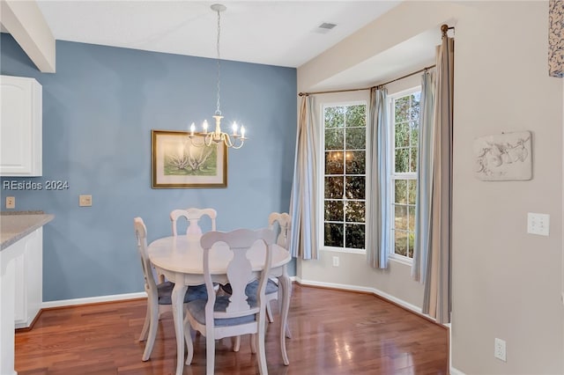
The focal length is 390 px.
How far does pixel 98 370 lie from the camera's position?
2.73 metres

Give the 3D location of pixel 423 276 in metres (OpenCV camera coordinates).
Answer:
(1.27, 0.80, 3.47)

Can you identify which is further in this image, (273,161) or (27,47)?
(273,161)

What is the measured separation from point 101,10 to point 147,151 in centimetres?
154

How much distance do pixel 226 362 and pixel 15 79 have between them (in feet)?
10.3

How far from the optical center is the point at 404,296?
13.3ft

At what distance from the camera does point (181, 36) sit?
3.90 meters

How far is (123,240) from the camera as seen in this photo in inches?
168

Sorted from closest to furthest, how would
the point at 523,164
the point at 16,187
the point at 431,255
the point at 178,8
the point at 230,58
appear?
the point at 523,164 → the point at 431,255 → the point at 178,8 → the point at 16,187 → the point at 230,58

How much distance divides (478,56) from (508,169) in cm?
74

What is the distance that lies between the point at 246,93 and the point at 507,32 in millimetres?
3117

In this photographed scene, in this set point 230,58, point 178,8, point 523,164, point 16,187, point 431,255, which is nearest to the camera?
point 523,164

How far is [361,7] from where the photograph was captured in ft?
10.6

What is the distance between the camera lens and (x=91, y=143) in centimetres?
413

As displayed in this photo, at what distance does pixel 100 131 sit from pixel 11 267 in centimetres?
212

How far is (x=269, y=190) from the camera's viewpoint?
4953 millimetres

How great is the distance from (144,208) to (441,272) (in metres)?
3.15

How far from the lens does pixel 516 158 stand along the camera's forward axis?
2.17m

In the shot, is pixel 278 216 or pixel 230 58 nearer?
pixel 278 216

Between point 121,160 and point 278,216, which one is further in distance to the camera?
point 121,160

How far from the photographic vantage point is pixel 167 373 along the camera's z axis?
2.66 meters

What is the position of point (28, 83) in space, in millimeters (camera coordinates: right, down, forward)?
(-2351, -969, 3598)

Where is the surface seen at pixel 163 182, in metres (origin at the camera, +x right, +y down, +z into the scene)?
(-1.35, -0.06, 4.42)
